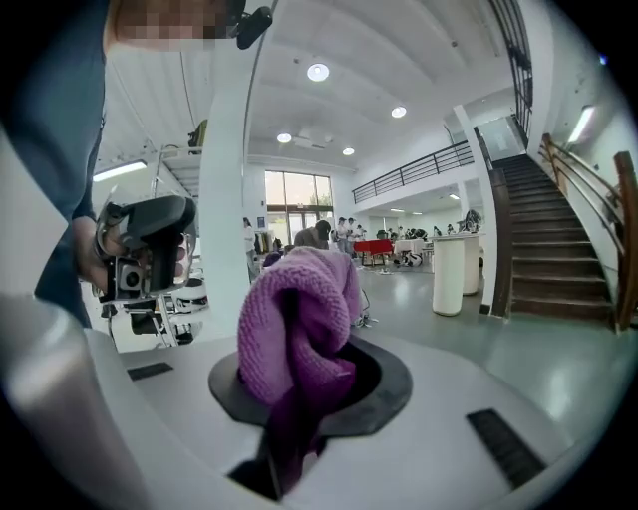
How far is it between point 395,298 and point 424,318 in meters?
0.609

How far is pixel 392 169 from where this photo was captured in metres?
5.784

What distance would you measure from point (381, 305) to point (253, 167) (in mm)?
7105

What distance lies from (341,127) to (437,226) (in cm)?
598.5

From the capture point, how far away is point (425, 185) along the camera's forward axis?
4685 millimetres

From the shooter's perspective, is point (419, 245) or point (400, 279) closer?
point (400, 279)

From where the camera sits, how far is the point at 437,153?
13.038 feet

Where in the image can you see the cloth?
(298, 309)

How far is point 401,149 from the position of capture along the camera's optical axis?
5.177m

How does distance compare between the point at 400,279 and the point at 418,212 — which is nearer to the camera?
the point at 400,279

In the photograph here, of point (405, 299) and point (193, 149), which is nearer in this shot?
point (193, 149)

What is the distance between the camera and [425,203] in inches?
228.80

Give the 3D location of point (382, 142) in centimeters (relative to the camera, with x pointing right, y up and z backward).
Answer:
(293.8, 489.5, -562.0)

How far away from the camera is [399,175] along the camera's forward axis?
18.130 ft

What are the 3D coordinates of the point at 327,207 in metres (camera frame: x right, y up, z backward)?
(0.534, 2.246, -7.537)

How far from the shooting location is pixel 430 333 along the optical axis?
38.35 inches

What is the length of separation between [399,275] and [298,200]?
5.596 meters

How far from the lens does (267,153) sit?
6.065 m
